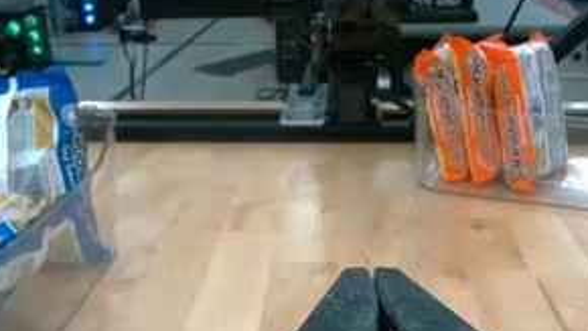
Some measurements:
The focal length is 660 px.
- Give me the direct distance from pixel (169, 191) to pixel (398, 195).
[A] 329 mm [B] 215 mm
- B
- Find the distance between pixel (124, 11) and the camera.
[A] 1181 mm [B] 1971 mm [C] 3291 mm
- A
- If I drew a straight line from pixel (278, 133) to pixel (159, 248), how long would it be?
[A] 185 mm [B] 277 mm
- B
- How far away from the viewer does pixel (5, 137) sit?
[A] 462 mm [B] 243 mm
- A
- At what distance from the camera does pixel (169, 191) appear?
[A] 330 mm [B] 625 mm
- B
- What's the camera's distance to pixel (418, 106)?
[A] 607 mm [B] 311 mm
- A
